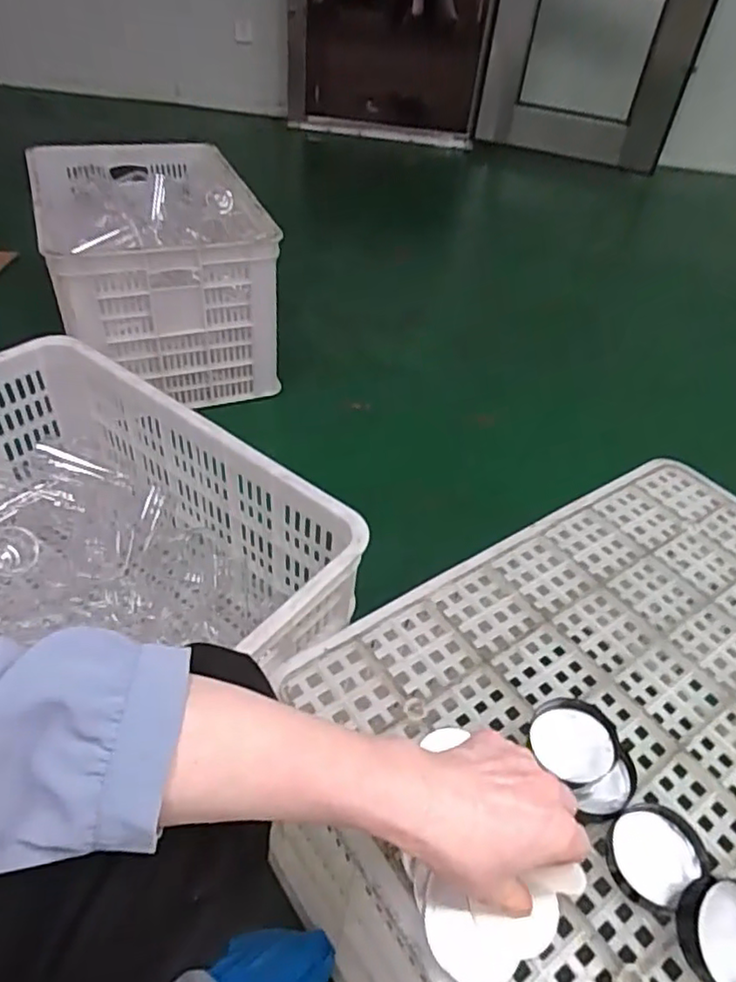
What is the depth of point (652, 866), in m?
0.443
